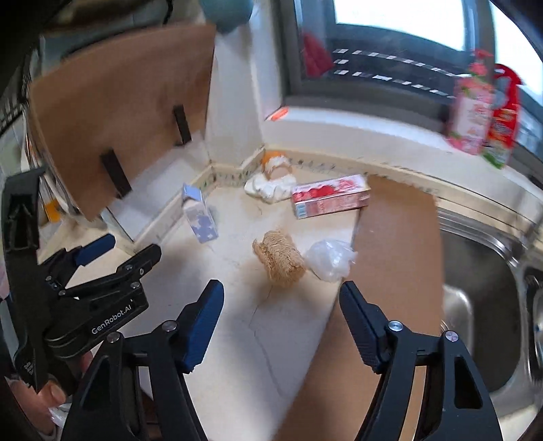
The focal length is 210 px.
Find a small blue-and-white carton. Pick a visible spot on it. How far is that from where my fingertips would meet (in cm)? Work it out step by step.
Where the fingertips would meet: pixel (278, 290), depth ≈ 12.9 cm
Small blue-and-white carton: pixel (200, 219), depth ≈ 33.7 cm
Forward = object depth - fingertip depth = 33.7 - 12.9 = 20.8 cm
Right of the fingertips ≈ -12.8 cm
Down from the fingertips ≈ -5.7 cm
Straight-line distance = sqrt(forward^2 + right^2 + down^2) = sqrt(20.8^2 + (-12.8)^2 + (-5.7)^2) = 25.1 cm
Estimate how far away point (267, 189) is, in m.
0.42
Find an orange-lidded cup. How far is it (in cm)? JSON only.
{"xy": [277, 165], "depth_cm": 44.7}
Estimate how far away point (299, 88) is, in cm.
53.9
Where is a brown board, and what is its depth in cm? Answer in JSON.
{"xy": [390, 257], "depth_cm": 29.9}
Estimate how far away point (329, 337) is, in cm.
23.6
